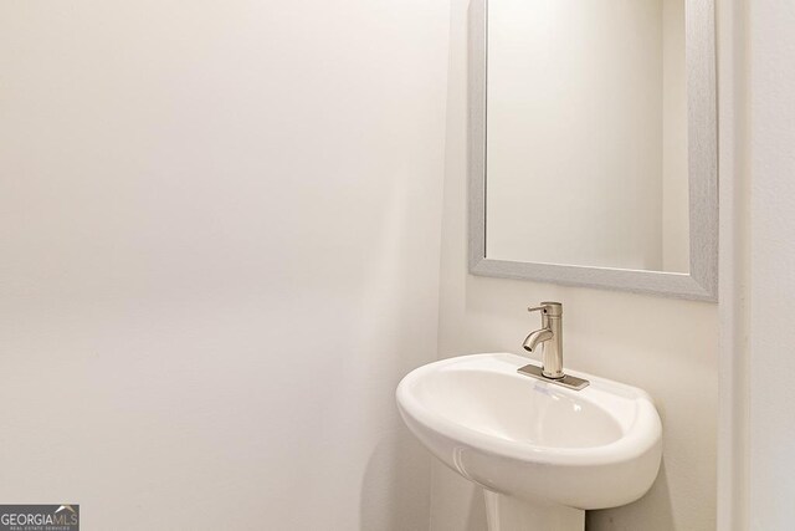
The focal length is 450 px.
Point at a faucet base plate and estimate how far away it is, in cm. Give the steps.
Position in the image: (559, 382)
Edge pixels: (518, 368), (586, 386)
Size in the image = sqrt((586 - 518)^2 + (386 - 368)^2) = 70 px
Actual size: about 15.7 cm
Distance = focal length * actual size / size in the image = 450 * 15.7 / 70 = 100.9 cm
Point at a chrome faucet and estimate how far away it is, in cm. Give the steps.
Position in the image: (549, 347)
Edge pixels: (542, 302), (558, 383)
Size in the image = sqrt((558 - 542)^2 + (383 - 302)^2) = 83 px
Actual size: about 18.8 cm
Distance = focal length * actual size / size in the image = 450 * 18.8 / 83 = 101.9 cm
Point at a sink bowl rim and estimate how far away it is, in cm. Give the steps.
Position in the image: (533, 452)
Edge pixels: (396, 397), (660, 434)
Size in the image = sqrt((660 - 396)^2 + (434 - 397)^2) = 267 px
Actual size: about 45.8 cm
Distance = focal length * actual size / size in the image = 450 * 45.8 / 267 = 77.2 cm
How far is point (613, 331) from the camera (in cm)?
101.0
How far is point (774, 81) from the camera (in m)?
0.498
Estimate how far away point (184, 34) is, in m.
1.026
